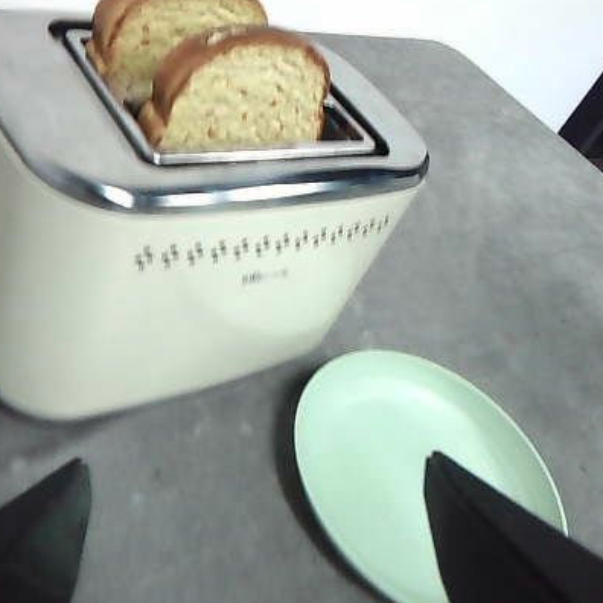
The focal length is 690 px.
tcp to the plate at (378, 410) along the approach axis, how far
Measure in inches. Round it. Measured along the approach axis, the fingertips are short of the plate at (378, 410) by 14 inches.
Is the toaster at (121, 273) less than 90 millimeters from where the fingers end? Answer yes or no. no
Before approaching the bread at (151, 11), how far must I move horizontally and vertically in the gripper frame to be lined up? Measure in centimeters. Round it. The alignment correction needed for the bread at (151, 11) in the gripper's own frame is 5 centimeters to the left and 9 centimeters up.
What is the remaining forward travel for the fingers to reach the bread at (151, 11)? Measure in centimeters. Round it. Counting only the direction the gripper points, the bread at (151, 11) is ahead of the jaw tips by 27 centimeters.
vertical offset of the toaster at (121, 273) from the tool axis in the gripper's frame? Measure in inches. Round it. In the gripper's own frame, the vertical correction needed to align with the toaster at (121, 273) is 1 inch down.
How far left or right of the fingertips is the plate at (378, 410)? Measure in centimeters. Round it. To line the gripper up with the plate at (378, 410), it needs to move 9 centimeters to the right.
